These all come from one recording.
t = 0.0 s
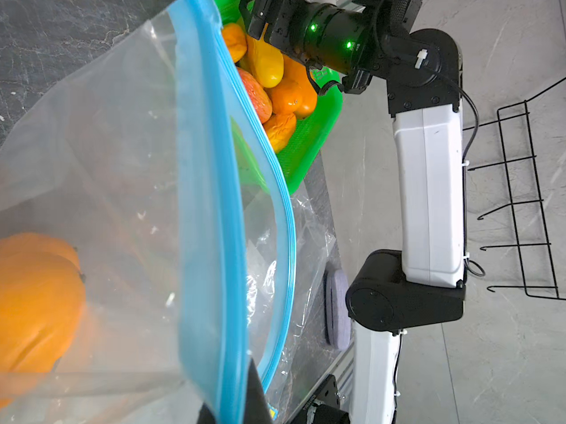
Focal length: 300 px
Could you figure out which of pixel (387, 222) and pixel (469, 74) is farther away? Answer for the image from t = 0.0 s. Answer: pixel (387, 222)
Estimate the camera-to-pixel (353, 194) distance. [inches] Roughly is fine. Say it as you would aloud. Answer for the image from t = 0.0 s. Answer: thirty-two inches
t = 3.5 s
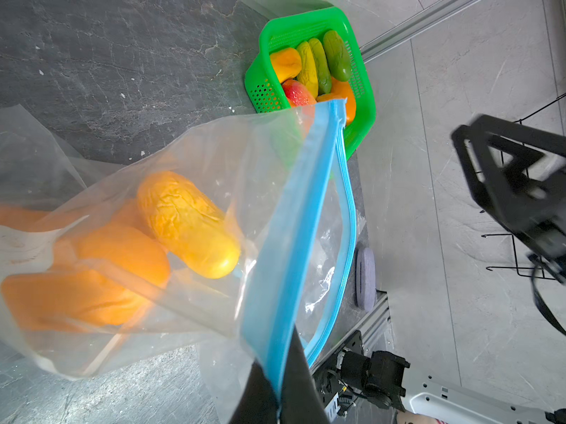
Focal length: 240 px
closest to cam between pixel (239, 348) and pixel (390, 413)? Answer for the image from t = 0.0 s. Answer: pixel (239, 348)
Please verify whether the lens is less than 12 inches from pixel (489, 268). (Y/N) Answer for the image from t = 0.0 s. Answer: N
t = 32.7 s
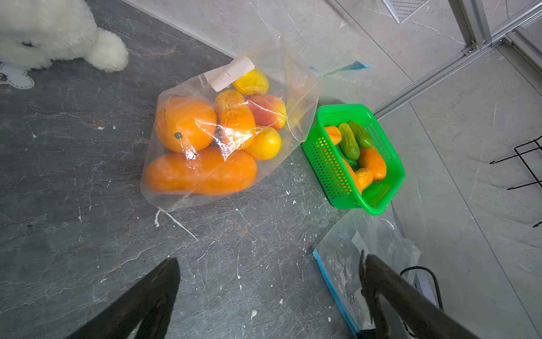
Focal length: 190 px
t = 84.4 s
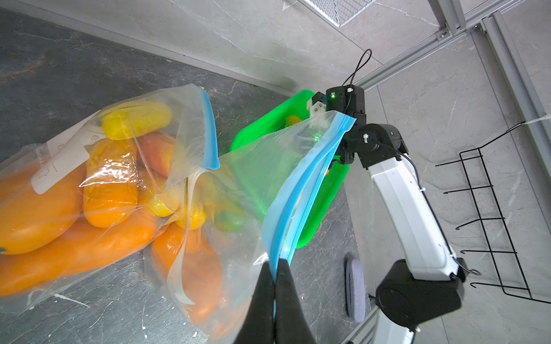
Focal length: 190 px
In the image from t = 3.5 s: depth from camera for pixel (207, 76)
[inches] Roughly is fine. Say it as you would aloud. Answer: fifteen inches
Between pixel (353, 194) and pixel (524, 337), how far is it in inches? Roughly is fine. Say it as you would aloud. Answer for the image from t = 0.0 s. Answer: seventeen inches
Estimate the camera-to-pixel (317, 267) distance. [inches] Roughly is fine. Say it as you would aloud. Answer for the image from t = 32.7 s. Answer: fifteen inches
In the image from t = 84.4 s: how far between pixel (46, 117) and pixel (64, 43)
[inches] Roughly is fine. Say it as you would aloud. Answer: five inches
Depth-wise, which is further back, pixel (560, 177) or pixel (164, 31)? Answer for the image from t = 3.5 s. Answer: pixel (164, 31)
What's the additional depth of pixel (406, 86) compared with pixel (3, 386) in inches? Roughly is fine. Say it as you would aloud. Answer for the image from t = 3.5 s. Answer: twenty inches
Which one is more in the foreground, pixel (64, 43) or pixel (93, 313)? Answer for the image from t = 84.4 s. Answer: pixel (93, 313)
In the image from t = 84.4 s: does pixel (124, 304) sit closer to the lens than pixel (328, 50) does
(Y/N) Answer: Y
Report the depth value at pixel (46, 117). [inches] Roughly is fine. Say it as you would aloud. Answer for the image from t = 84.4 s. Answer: eleven inches
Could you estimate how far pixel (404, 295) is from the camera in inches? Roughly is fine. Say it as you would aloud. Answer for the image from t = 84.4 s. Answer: twelve inches
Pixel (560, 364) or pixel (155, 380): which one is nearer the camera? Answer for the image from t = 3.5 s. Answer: pixel (155, 380)
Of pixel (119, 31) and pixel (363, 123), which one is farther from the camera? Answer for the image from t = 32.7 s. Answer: pixel (363, 123)
